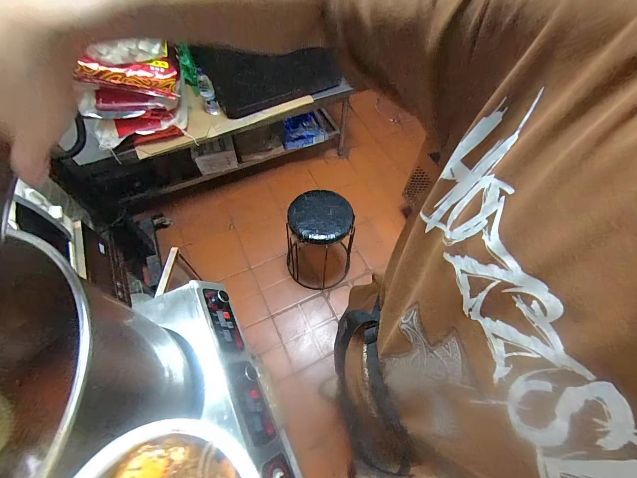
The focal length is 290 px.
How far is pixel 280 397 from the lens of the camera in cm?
128.4

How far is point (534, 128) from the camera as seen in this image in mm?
192

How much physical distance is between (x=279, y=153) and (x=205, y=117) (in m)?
0.49

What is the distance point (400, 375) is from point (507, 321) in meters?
0.17

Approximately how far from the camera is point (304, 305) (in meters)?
1.50

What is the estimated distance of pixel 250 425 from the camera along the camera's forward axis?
541mm

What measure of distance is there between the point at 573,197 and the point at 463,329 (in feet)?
0.42

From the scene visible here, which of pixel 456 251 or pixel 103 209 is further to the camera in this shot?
pixel 103 209

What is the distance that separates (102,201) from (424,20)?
1.79m

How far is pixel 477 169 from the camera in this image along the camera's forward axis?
23.7 centimetres

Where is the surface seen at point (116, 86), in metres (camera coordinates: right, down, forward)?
(-0.789, -0.596, 1.129)

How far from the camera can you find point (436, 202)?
0.27 m

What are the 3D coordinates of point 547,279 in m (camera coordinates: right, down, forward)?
(0.145, 0.025, 0.183)

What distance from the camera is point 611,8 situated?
16.2 cm

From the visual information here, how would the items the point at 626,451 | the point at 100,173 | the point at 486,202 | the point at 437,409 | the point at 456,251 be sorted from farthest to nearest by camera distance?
the point at 100,173 → the point at 437,409 → the point at 456,251 → the point at 486,202 → the point at 626,451

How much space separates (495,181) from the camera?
0.21 meters

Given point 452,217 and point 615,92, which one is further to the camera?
point 452,217

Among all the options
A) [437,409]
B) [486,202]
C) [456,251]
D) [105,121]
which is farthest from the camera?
[105,121]

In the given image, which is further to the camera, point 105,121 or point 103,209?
point 103,209

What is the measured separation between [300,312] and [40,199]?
1.07 meters

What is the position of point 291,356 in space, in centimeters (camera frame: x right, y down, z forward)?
(-12.5, 55.4, 136.1)

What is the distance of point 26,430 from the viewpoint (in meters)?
0.47

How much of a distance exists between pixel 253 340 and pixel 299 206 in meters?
0.67
